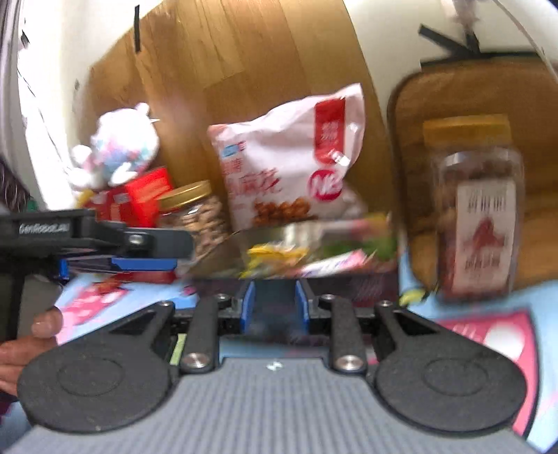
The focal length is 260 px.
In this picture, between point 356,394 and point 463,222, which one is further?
point 463,222

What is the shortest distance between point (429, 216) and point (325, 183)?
16.3 cm

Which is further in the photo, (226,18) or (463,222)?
(226,18)

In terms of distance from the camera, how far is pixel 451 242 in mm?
185

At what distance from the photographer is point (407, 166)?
1.026 feet

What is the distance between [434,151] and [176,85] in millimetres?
431

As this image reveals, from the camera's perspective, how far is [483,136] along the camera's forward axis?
145 mm

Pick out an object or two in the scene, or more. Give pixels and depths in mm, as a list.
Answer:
- wooden board (227, 70): 358 mm
- tin (307, 229): 306 mm
- plush toy (122, 147): 387 mm

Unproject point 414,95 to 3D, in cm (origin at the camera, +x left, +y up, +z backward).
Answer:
(-18.1, 16.6, -26.8)

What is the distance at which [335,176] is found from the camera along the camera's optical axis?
0.303 m

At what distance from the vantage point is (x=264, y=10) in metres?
0.291

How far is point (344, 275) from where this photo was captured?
18.1cm

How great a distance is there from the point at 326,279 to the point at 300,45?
12.42 inches

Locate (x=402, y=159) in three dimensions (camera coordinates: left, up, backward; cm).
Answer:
(-17.6, 8.9, -31.4)

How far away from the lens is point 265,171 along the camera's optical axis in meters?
0.336

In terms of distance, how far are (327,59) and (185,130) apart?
0.922ft

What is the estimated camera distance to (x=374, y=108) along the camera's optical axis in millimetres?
306
